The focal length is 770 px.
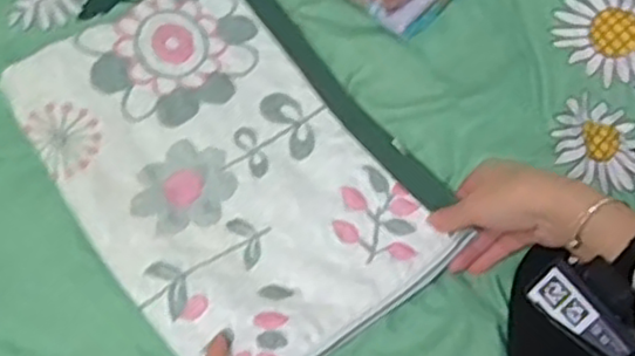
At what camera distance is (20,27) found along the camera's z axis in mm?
720

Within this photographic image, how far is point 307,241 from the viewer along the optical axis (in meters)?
0.61

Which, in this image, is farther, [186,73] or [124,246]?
[186,73]

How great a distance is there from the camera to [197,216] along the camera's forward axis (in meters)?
0.63

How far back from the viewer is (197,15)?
27.82 inches

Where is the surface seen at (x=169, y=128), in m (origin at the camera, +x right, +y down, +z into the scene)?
(-0.126, -0.043, 0.662)

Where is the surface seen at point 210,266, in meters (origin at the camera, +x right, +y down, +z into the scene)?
(-0.084, 0.070, 0.610)

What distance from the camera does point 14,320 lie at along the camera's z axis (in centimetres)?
61.6

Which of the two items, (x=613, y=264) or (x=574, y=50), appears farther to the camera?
(x=574, y=50)

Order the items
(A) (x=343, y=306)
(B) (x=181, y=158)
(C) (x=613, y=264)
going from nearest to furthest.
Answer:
(C) (x=613, y=264), (A) (x=343, y=306), (B) (x=181, y=158)

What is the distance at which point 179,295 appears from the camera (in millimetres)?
598

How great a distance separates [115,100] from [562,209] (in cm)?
38.8

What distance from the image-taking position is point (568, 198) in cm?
49.9

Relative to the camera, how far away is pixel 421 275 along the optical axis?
584 mm

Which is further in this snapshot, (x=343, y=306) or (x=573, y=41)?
(x=573, y=41)

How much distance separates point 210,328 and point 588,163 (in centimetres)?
33.2

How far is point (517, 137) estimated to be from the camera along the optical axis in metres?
0.65

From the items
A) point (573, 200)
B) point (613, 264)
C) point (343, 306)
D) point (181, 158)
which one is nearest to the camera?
point (613, 264)

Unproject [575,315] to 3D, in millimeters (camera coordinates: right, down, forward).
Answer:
(151, 81, 445)

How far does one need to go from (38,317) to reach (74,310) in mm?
28

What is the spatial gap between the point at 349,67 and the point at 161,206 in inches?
8.12

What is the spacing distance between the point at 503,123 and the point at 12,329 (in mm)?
432

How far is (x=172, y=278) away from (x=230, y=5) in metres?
0.26
